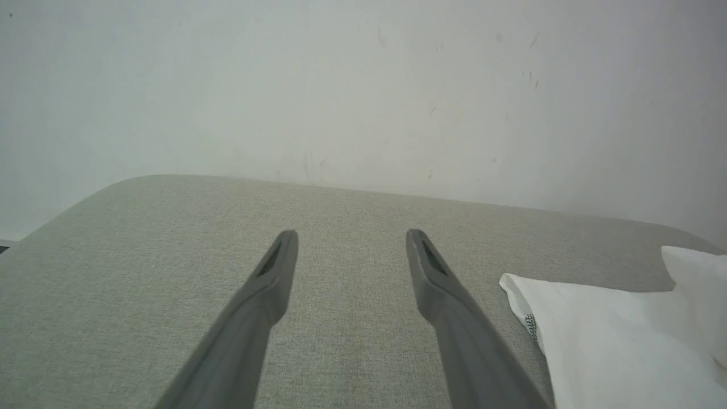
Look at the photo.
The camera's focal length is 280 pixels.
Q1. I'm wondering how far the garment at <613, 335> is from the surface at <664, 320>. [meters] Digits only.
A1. 0.078

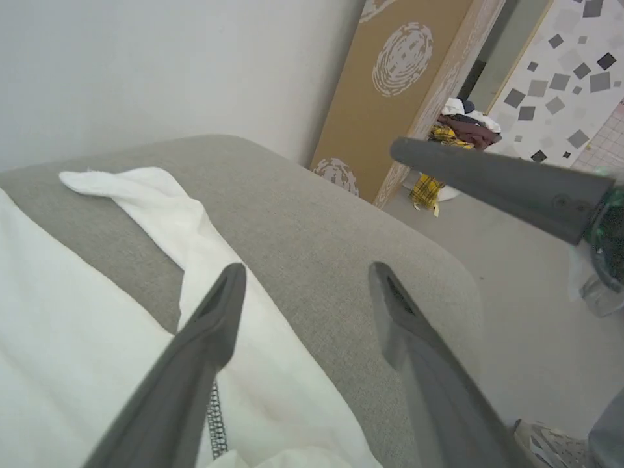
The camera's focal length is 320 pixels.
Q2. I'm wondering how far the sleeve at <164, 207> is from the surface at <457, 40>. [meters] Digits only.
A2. 0.726

